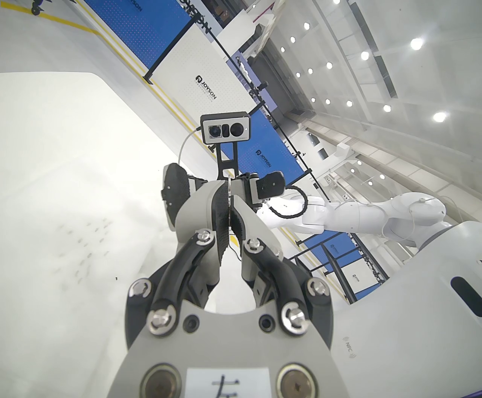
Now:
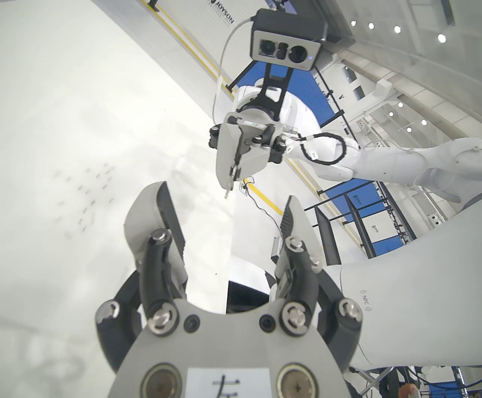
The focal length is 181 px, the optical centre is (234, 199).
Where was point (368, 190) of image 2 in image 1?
[342, 239]
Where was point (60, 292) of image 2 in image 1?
[52, 345]
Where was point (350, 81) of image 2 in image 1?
[314, 144]
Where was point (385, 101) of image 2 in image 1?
[346, 160]
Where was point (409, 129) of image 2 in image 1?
[370, 183]
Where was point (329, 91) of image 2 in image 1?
[297, 152]
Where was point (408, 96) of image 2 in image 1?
[364, 155]
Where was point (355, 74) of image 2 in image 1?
[318, 139]
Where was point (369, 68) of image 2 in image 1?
[329, 134]
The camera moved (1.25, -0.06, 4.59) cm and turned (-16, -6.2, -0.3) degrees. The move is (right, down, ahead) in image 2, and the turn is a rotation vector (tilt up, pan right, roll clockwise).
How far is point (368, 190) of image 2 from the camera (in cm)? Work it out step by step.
In image 1: (342, 239)
Lens distortion: small
With the camera's turn undone = (342, 239) rotated by (16, 6.2, 0.3) degrees = (367, 189)
Disparity in x = 367 - 368 = -1 px, too small to triangulate
Depth ≈ 313.8 cm
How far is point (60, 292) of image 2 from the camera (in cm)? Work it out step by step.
In image 1: (52, 345)
Lens distortion: too large to triangulate
Depth ≈ 17.9 cm
